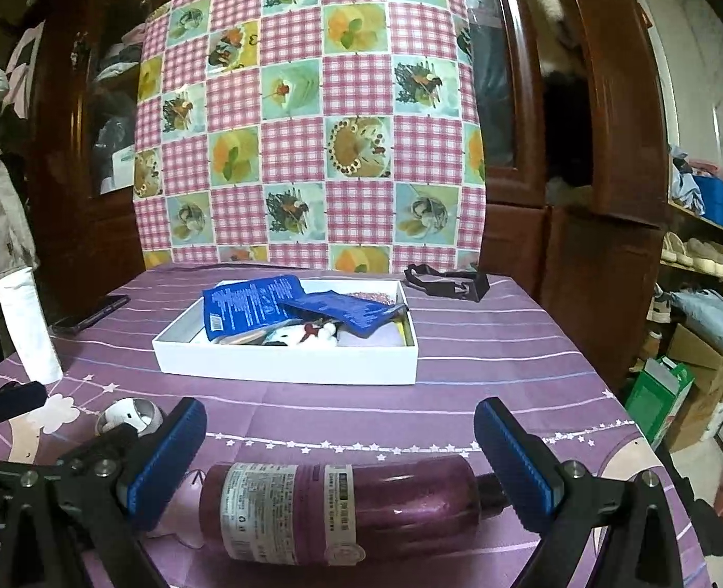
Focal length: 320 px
[request] 20 centimeters: is the spot at pixel (486,236) farther than that from the camera?
Options: Yes | No
[reply] Yes
[request] Report the depth value at the white box at (286,364).
Options: 27.9 centimeters | 18.0 centimeters
[reply] 27.9 centimeters
[request] What's the distance from my viewpoint to the round metal tin at (130,416)?
Options: 13.1 centimeters | 8.8 centimeters | 19.6 centimeters
[reply] 19.6 centimeters
[request] So how far away from us is the purple pump bottle at (342,512) in this picture?
Options: 7.7 centimeters | 11.2 centimeters
[reply] 11.2 centimeters
